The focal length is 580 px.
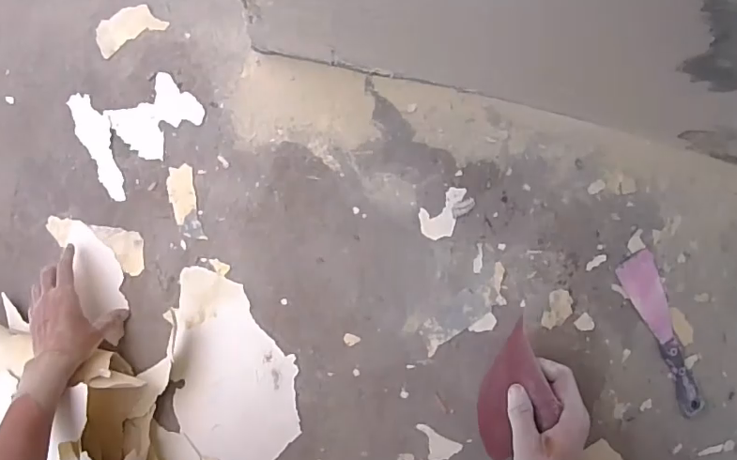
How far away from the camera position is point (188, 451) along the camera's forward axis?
58.0 cm

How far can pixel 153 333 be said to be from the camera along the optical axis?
0.603 m

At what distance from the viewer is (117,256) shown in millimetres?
612

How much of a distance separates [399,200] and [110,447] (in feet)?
1.368

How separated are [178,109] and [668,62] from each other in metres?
0.520

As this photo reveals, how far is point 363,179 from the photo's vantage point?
0.617 m

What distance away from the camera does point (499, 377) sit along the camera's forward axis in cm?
50.2

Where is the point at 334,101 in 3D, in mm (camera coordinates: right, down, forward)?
(-36, -142, 628)

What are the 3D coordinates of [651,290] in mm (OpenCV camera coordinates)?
(318, 69, 590)

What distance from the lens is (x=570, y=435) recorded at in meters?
0.429

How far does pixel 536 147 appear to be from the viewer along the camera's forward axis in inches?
24.02

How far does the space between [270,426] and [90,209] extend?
0.326m

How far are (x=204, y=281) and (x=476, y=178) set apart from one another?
315 millimetres

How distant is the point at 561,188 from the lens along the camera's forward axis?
60.9 cm

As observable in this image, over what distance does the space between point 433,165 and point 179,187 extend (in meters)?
0.282

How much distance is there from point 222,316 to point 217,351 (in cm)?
3.9

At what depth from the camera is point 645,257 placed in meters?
0.599

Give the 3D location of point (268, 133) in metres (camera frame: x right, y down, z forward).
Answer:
(-0.110, -0.107, 0.631)
